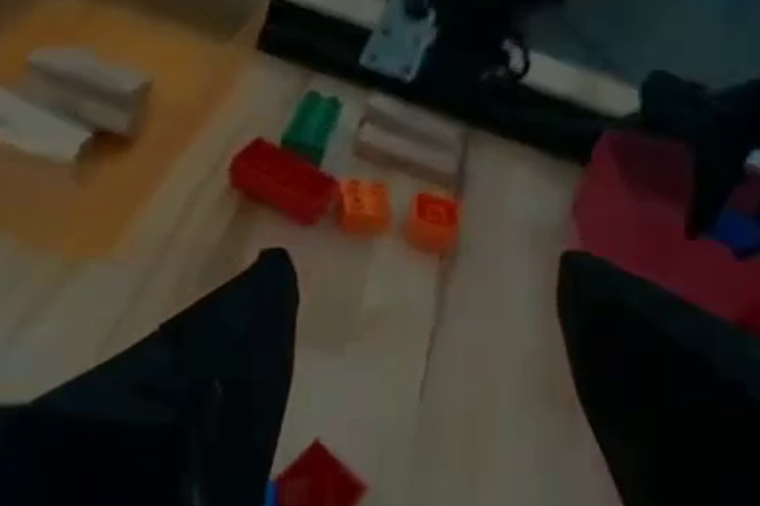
### How far into the scene is the red brick near (280, 181), counting from the camera? [millimetres] Tell me briefly.
It's about 404 mm away.

### The red brick near (280, 181), left of the hand or right of it? Tell me briefly.
The answer is left.

